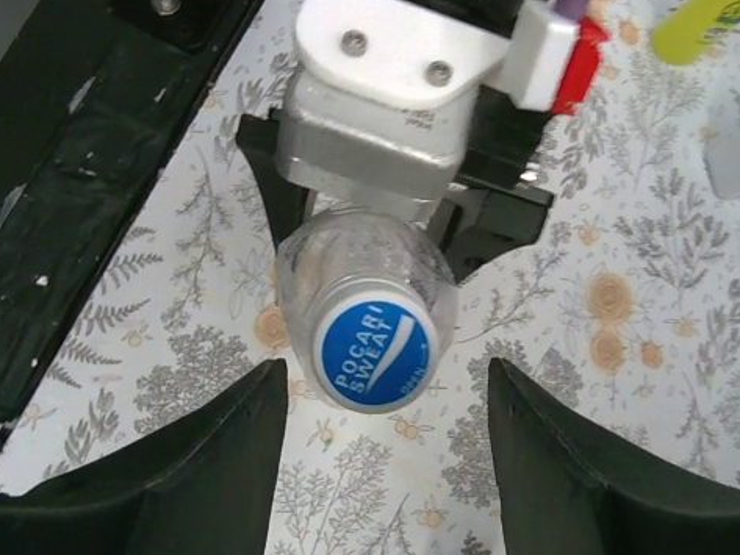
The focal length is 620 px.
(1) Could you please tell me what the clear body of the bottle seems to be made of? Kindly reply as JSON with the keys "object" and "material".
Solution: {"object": "bottle body", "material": "plastic"}
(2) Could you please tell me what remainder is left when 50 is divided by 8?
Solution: The remainder is 2, because 8 times 6 is 48.
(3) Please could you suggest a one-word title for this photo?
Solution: Robotics
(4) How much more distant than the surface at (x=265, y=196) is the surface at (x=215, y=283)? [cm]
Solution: 18.5 cm.
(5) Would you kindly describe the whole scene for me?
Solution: A white and black mechanical gripper holds a clear bottle, its labelled cap facing the camera, above a pale surface printed with leaves and flowers. Two dark gripper fingers reach in from the bottom edge, and a long black piece runs along the left side. A bright yellow object and part of a white one can be seen toward the right.
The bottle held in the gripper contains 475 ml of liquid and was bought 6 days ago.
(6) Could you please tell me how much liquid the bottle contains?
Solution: 475 ml of liquid
